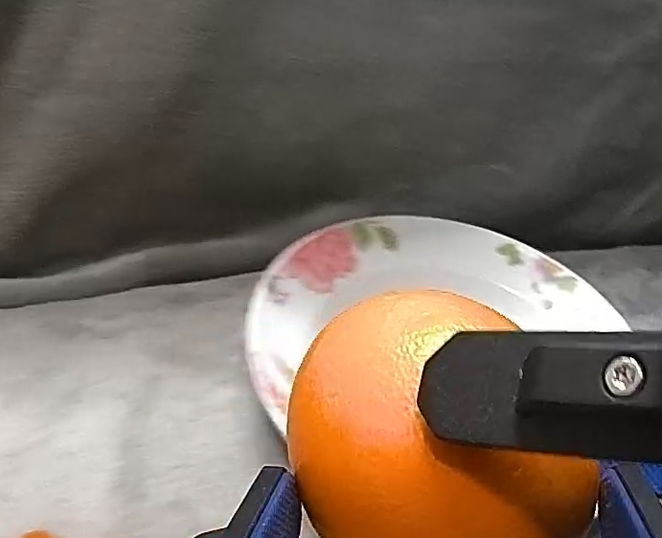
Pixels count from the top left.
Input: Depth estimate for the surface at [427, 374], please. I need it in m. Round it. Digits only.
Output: 0.09
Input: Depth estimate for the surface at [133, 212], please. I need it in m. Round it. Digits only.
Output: 0.27
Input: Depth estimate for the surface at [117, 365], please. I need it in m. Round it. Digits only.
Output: 0.24
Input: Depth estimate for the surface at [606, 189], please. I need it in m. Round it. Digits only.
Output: 0.34
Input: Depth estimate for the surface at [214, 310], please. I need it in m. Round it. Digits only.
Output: 0.27
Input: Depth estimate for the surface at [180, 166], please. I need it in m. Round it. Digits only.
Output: 0.25
